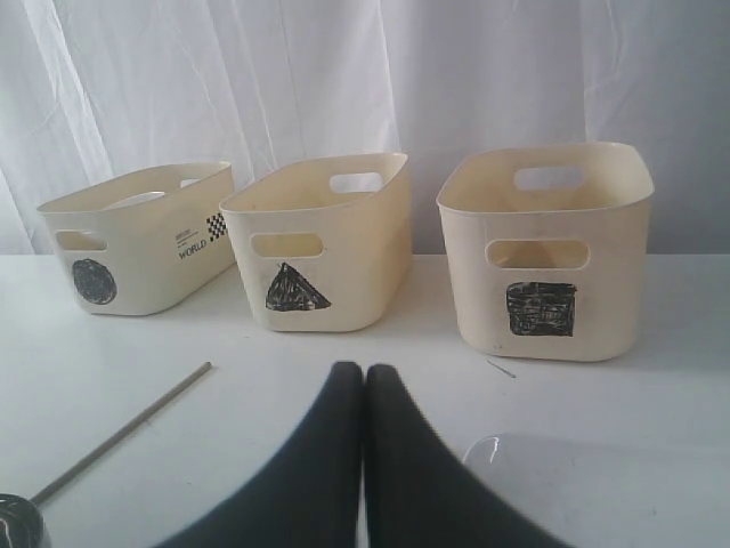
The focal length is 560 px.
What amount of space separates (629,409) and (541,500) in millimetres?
120

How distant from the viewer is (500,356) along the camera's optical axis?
533 millimetres

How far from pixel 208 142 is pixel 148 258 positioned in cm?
28.6

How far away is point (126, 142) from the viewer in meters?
0.982

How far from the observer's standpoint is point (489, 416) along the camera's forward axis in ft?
1.497

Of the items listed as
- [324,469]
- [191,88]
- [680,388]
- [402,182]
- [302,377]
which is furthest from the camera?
[191,88]

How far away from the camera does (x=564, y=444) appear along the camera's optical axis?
0.416 meters

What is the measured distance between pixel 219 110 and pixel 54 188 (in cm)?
43.3

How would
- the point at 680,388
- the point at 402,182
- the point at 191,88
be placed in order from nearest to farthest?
the point at 680,388 → the point at 402,182 → the point at 191,88

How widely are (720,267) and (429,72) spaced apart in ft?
1.373

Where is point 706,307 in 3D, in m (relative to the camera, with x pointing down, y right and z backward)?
(0.056, 0.340, -0.561)

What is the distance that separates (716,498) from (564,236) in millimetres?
202

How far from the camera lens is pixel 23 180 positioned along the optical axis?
1113 mm

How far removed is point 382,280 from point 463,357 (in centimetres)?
13.2

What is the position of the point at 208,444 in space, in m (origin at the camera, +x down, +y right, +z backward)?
(0.163, -0.130, -0.477)

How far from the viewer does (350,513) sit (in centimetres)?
7.9

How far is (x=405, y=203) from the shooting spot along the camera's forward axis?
69.2 centimetres

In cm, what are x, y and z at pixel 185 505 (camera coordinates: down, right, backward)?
(18.6, -13.0, -41.6)

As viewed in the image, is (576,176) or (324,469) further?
(576,176)

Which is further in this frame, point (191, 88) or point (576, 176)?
point (191, 88)

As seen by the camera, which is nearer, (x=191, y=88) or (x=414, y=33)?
(x=414, y=33)

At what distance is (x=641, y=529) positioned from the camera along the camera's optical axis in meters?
0.341

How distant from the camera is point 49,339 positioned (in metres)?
0.721
